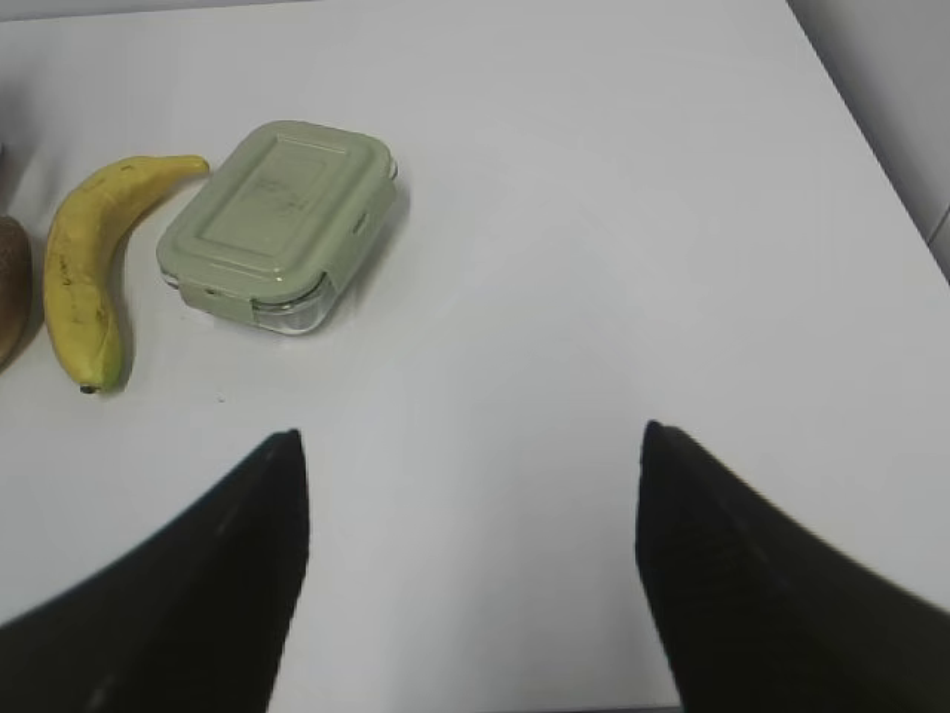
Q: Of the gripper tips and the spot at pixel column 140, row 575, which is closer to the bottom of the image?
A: The spot at pixel column 140, row 575.
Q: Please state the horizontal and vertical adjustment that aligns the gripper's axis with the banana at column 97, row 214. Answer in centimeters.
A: Left: 23 cm, down: 5 cm.
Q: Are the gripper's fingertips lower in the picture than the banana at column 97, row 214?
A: Yes.
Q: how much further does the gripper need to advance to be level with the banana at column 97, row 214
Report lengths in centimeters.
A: 36 cm.
